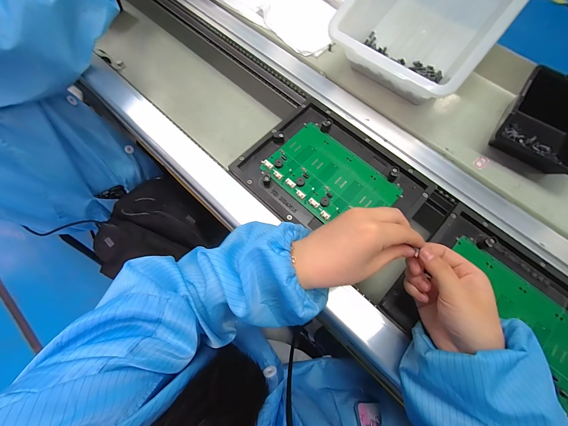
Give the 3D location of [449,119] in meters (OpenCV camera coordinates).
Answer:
(0.267, -0.152, 0.400)

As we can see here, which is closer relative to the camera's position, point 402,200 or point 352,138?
point 402,200

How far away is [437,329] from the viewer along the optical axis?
246 millimetres

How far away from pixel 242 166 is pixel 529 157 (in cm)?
42.8

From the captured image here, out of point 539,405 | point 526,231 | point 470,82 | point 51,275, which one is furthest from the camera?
point 51,275

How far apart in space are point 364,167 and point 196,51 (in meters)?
0.566

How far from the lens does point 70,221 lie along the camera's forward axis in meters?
0.591

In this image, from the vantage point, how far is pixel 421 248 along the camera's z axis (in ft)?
0.797

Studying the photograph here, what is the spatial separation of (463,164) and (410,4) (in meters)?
0.294

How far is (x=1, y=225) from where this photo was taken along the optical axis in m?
1.188

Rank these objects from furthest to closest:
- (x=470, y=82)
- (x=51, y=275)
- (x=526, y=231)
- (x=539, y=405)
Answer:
(x=51, y=275) > (x=470, y=82) > (x=526, y=231) > (x=539, y=405)

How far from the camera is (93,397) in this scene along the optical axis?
0.566 ft

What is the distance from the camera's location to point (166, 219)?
525 mm

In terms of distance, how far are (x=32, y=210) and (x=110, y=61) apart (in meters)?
0.389

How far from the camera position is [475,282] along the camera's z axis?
23.1 centimetres

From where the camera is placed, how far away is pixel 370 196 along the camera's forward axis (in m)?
0.362

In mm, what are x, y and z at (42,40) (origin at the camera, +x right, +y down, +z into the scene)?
(-357, -255, 365)

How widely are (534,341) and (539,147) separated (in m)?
0.310

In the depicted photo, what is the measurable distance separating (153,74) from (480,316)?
2.538 ft

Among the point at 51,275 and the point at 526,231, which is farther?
the point at 51,275

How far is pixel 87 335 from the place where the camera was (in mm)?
233

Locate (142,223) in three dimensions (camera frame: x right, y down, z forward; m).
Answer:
(-0.304, 0.022, 0.530)
